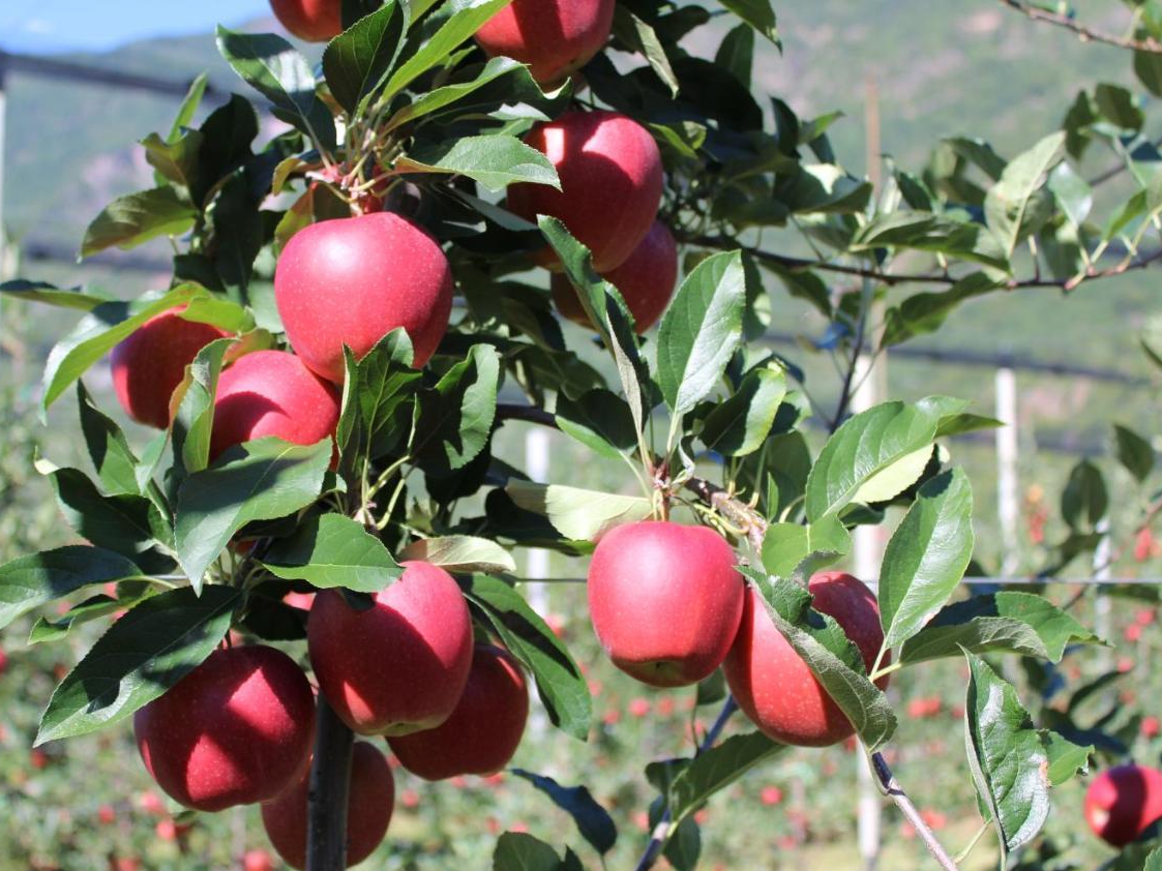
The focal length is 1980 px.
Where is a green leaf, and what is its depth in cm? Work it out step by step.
Position in the image: (138, 660)
Edges: (34, 742), (233, 589)
Span in the image = sqrt((233 - 34)^2 + (742 - 589)^2) = 251 px
Actual span: about 10.3 cm
Distance from the camera = focal length * actual span / span in the image = 1980 * 10.3 / 251 = 81.3 cm
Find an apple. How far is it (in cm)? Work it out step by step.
Position in the image: (230, 729)
Edges: (151, 775), (308, 684)
Span in the image = sqrt((308 - 151)^2 + (775 - 684)^2) = 181 px
Actual span: about 7.8 cm
Distance from the camera = focal length * actual span / span in the image = 1980 * 7.8 / 181 = 85.3 cm
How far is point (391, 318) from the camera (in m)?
0.845
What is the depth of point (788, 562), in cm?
80.6
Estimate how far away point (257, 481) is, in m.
0.799
